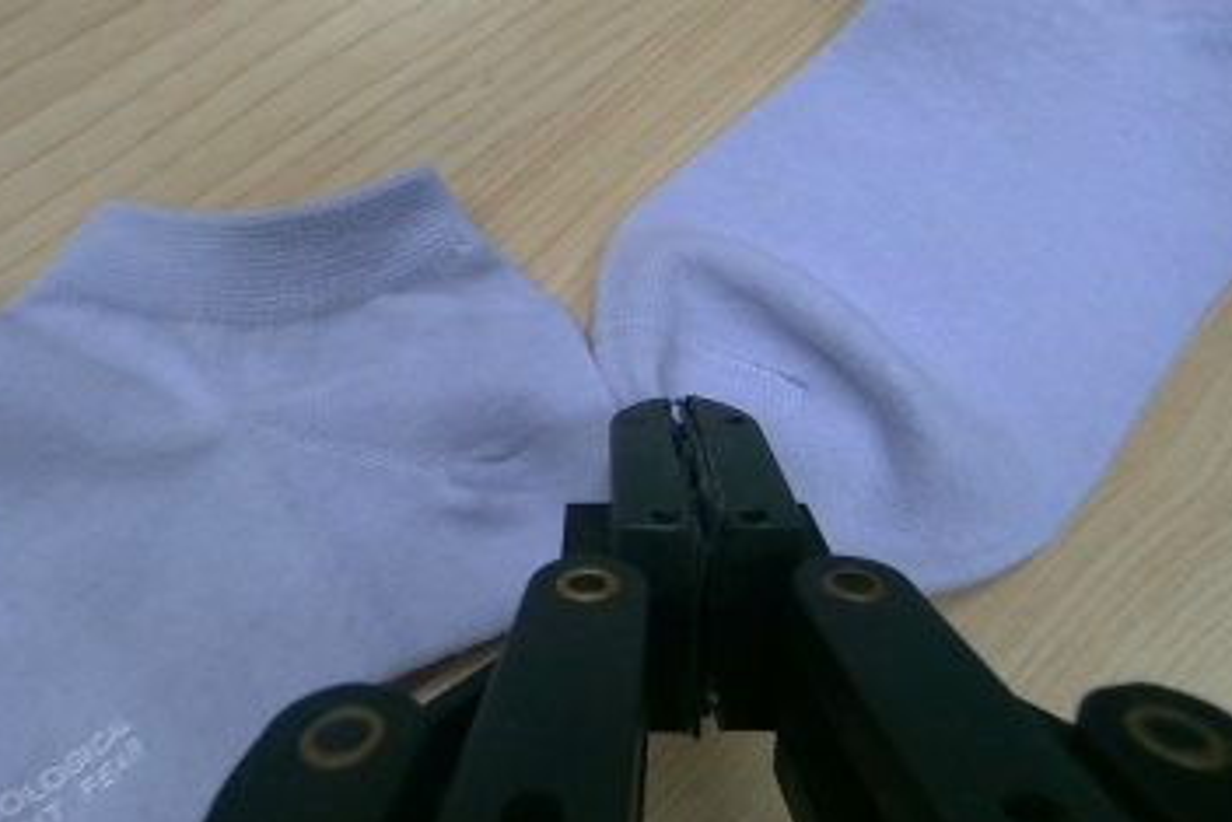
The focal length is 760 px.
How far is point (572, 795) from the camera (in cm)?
4.9
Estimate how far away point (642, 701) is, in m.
0.058
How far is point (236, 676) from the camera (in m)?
0.086
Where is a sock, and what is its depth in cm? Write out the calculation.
Position in the image: (922, 271)
Edges: (806, 68), (1174, 353)
Size in pixels = √((1174 - 806)² + (353 - 68)²) = 465 px
Physical size ≈ 8.1 cm
Distance from the camera = focal length · physical size / size in pixels = 760 · 8.1 / 465 = 13.2 cm
